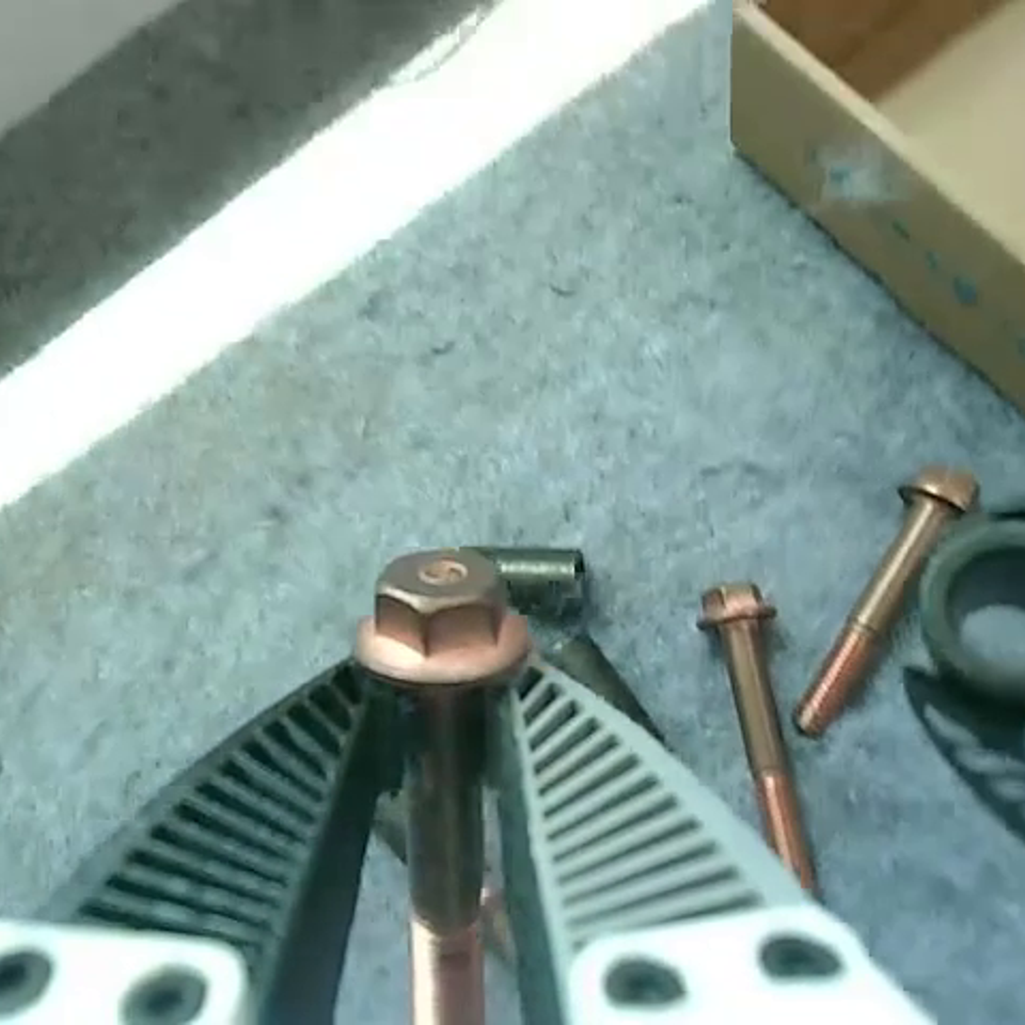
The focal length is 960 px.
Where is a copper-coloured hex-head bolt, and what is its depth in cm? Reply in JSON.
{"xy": [944, 492], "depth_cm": 24.1}
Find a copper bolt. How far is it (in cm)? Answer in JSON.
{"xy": [737, 609], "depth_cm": 24.4}
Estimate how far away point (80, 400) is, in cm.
34.0
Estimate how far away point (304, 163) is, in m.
0.347
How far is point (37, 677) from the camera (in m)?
0.307
